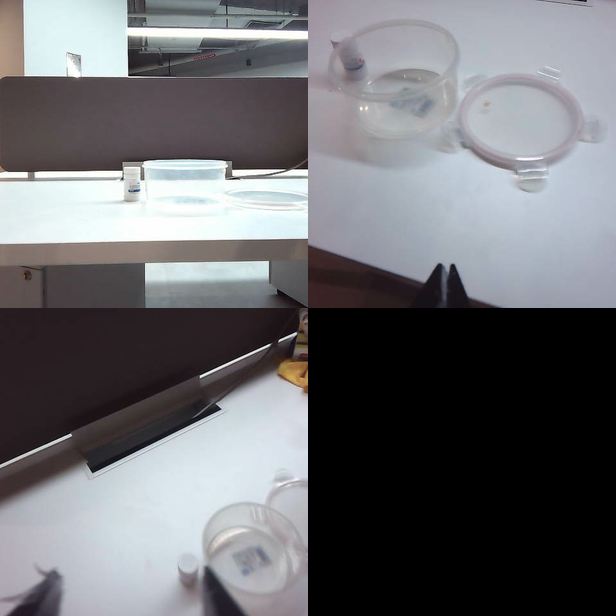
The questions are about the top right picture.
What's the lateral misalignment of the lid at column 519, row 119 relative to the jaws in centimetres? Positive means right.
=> 6.5
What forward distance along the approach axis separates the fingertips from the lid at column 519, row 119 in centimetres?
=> 28.5
